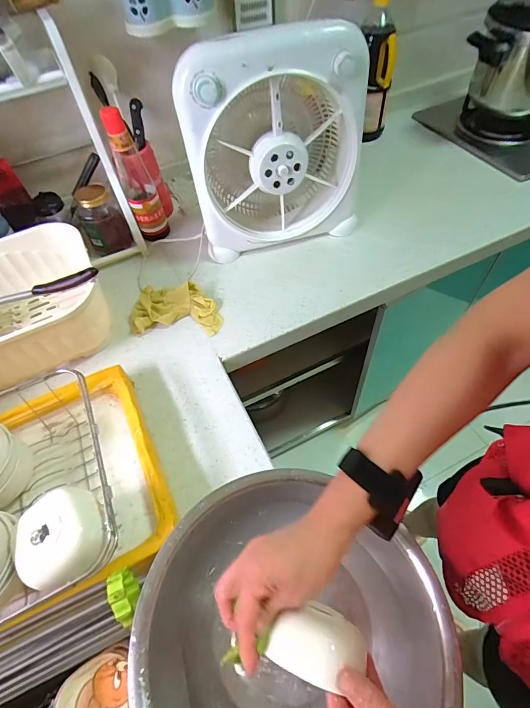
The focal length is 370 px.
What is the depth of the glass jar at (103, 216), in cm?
79.1
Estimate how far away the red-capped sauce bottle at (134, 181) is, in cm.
76.4
